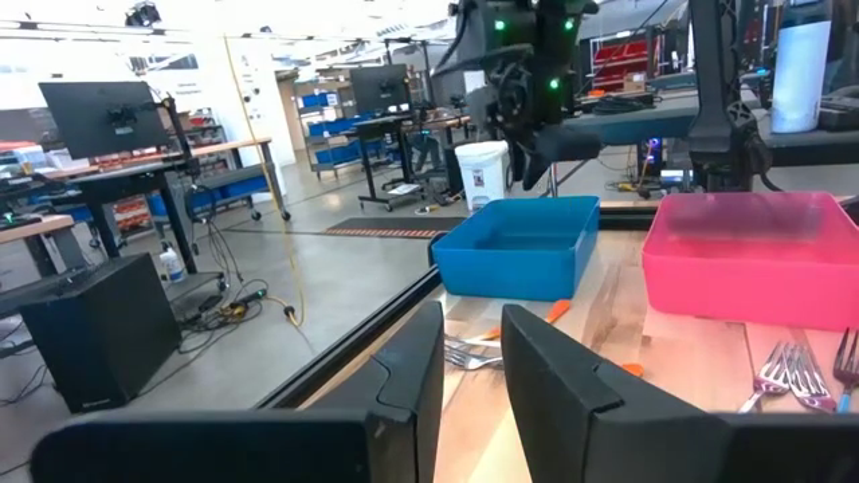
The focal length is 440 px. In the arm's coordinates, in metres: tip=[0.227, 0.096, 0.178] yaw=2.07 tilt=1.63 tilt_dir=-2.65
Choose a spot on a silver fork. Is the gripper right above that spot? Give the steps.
Silver fork: pixel (810, 389)
Where the gripper would land: below the picture
Gap right in the picture ≈ 0.248 m
Gap up in the picture ≈ 0.184 m
Picture right, in the arm's axes = (cos(yaw), sin(yaw)) = (cos(2.07), sin(2.07)) = (-0.479, 0.878)
Picture up, in the arm's axes = (-sin(yaw), cos(yaw)) = (-0.878, -0.479)
Move = gap right × picture right + gap up × picture up = 0.248 × (-0.479, 0.878) + 0.184 × (-0.878, -0.479) = (-0.280, 0.130) m
Target = tip + move = (0.227, 0.096) + (-0.280, 0.130) = (-0.053, 0.226) m
Length of the move = √((-0.280)² + 0.130²) = 0.309 m
Lined up (within 0.02 m)? 0.309 ≥ 0.02, so no
